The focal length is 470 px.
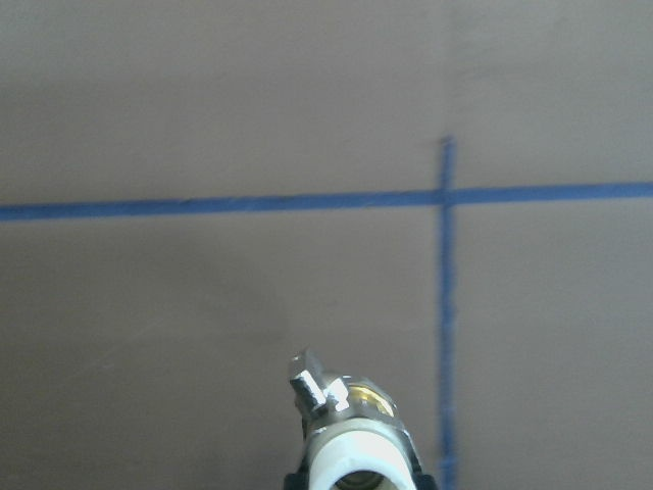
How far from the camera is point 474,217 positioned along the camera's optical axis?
30.4cm

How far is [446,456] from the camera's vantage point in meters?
0.299

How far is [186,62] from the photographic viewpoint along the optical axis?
12.05 inches

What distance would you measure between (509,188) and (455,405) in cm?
14.3

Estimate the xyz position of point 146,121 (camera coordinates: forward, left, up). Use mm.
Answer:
(305, 116, 81)

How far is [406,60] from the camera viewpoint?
1.007 ft

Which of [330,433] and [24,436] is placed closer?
[330,433]

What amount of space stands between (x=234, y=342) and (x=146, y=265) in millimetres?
74

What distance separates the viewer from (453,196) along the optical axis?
30.5 centimetres

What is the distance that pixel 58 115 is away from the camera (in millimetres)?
304

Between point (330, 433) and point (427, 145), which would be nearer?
point (330, 433)

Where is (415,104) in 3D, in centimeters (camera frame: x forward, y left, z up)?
(30.6, -5.7, 9.2)

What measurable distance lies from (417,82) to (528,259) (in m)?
0.134

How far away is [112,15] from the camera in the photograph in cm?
30.7

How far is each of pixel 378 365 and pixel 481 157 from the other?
0.149 meters

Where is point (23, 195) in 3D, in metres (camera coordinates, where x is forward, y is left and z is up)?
(0.302, 0.194, 0.033)

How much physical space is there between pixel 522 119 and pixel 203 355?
254mm

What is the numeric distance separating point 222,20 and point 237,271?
0.532 ft

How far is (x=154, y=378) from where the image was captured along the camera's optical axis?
0.299 meters

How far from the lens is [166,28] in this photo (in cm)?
30.7

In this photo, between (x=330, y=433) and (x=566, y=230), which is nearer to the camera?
(x=330, y=433)
